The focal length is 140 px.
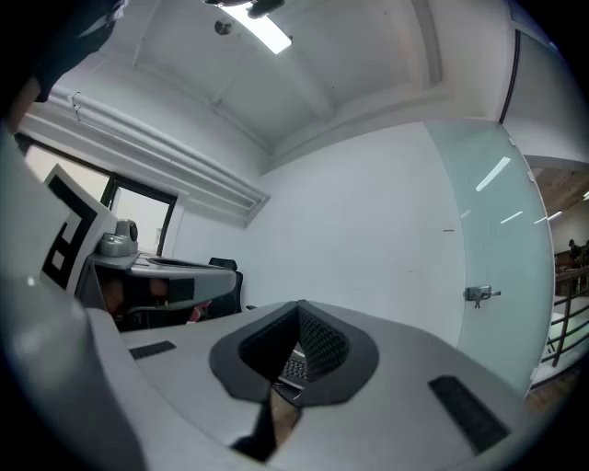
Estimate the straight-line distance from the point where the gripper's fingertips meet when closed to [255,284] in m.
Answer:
1.768

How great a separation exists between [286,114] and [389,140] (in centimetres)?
174.8

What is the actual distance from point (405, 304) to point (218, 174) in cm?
218.9

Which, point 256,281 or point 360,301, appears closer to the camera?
point 360,301

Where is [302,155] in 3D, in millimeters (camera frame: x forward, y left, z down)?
(1996, -76, -1208)

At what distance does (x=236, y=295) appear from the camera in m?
1.550

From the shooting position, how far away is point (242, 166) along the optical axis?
208.0 cm

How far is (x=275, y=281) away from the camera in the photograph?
1492 millimetres

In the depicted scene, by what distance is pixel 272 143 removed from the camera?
2543mm

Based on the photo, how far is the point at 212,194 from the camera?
177.9 cm

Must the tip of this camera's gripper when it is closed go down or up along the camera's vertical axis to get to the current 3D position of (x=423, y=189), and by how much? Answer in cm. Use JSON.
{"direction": "up", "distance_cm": 40.1}

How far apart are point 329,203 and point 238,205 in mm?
1488

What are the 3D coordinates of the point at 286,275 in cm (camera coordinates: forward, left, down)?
(141.9, 11.3, 43.9)

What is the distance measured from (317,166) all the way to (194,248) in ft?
6.046

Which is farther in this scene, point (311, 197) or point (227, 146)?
point (227, 146)

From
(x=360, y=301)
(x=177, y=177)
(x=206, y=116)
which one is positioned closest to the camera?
(x=360, y=301)

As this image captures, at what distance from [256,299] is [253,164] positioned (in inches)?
85.85

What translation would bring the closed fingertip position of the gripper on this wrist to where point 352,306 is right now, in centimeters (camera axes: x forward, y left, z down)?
(85.1, -43.3, 51.0)

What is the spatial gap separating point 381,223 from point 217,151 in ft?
7.554

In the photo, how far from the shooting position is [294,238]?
148.9cm

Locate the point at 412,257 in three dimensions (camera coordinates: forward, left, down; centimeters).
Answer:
(80.3, -80.5, 16.4)

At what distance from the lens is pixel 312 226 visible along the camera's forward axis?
4.547 ft

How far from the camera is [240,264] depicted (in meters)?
1.982

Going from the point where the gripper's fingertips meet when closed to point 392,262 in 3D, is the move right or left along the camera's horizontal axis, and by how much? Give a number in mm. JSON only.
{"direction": "right", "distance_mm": 693}

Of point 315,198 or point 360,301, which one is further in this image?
point 315,198

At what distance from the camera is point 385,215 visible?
992mm

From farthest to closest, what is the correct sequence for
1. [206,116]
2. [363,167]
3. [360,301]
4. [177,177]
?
[206,116] > [177,177] > [363,167] > [360,301]
